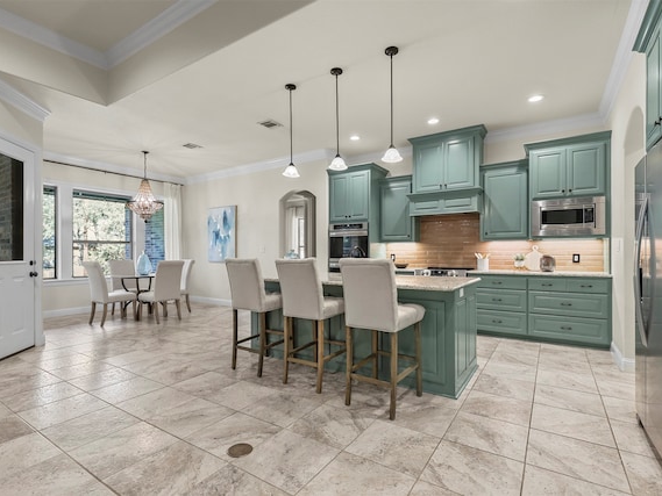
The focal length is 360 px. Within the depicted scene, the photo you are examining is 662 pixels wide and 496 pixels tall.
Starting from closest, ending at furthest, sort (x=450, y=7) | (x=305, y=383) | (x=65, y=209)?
1. (x=450, y=7)
2. (x=305, y=383)
3. (x=65, y=209)

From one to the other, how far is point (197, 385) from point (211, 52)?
9.16 ft

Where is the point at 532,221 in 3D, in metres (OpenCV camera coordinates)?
(2.53, -0.34, 4.49)

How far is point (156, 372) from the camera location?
329 centimetres

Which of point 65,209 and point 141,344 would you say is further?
point 65,209

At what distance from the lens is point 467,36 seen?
2.81m

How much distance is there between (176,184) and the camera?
7858 mm

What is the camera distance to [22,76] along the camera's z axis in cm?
333

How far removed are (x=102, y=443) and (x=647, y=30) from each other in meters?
3.99

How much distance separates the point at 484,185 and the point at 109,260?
21.4ft

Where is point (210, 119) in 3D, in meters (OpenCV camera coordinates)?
(-1.54, -1.64, 4.55)

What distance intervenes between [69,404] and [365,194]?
429cm

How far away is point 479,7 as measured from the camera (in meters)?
2.49

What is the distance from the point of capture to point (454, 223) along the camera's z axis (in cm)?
532

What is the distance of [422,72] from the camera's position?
3.38 metres

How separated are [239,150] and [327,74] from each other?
9.77ft

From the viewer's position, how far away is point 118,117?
441 centimetres

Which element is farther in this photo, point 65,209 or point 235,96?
point 65,209

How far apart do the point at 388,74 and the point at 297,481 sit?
3343 mm

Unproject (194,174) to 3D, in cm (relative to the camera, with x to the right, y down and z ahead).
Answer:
(-295, -159, 774)

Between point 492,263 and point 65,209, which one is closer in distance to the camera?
point 492,263

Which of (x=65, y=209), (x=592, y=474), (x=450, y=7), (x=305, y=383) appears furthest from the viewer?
(x=65, y=209)

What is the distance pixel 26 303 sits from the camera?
12.9 feet
